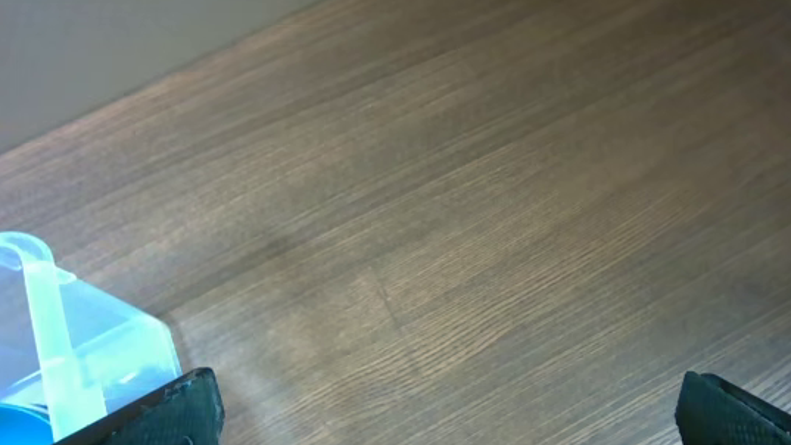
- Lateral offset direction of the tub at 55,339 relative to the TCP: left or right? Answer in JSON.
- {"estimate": "left"}
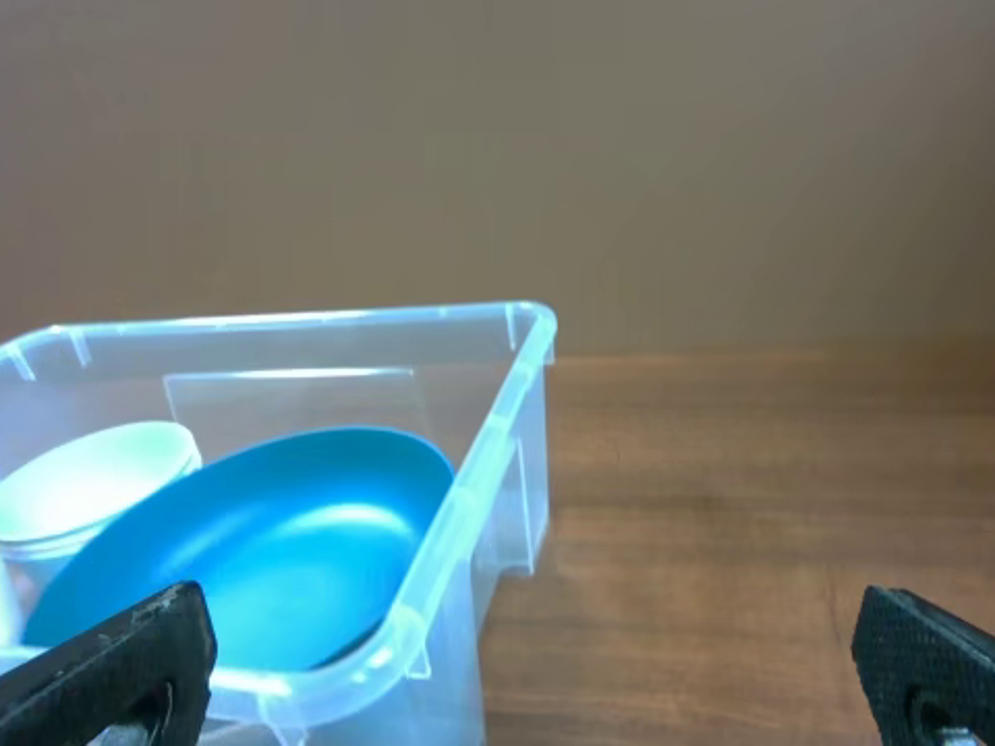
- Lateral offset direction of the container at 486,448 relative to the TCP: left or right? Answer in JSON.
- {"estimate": "left"}
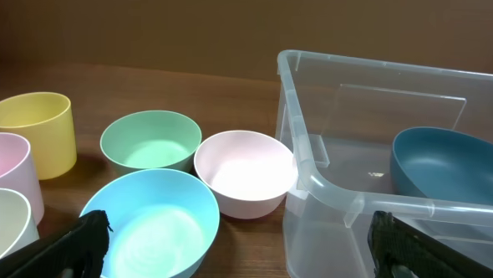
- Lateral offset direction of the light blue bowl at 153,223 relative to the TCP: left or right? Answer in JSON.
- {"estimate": "left"}
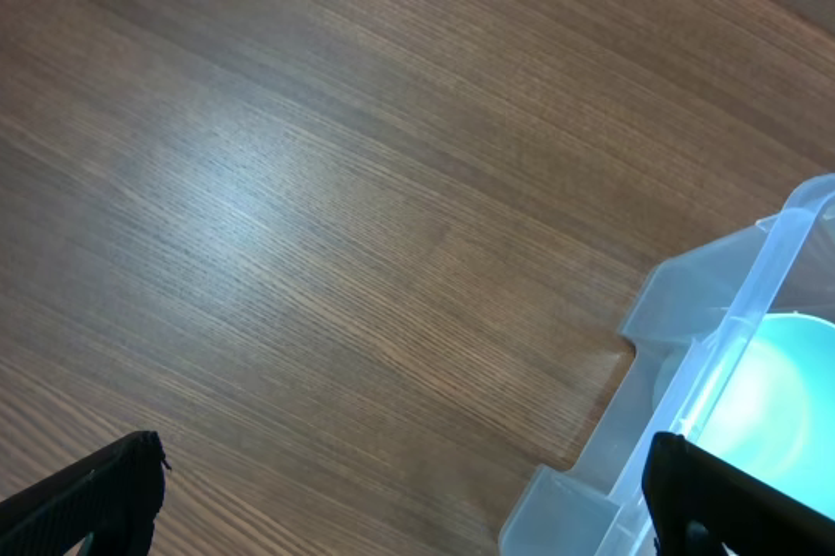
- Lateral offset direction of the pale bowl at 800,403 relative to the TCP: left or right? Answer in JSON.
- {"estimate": "right"}
